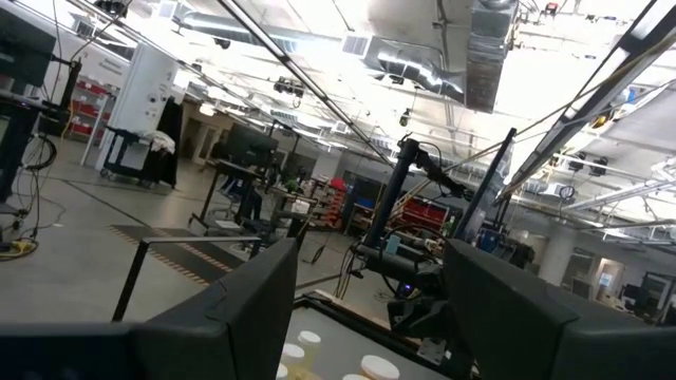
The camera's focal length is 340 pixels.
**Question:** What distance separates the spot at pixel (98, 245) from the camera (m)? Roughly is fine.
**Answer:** Approximately 2.8 m.

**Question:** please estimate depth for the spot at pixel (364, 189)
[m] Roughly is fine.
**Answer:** Approximately 5.3 m.

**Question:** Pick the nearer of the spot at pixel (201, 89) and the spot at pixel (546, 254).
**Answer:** The spot at pixel (546, 254).

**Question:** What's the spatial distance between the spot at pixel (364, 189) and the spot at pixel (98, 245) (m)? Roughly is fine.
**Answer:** Approximately 3.5 m.

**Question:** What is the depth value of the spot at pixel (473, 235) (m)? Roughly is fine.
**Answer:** Approximately 1.1 m.

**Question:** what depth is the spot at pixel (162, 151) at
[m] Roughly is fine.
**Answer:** Approximately 5.2 m.

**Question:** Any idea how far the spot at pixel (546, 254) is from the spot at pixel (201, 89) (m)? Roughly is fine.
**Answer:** Approximately 5.8 m.

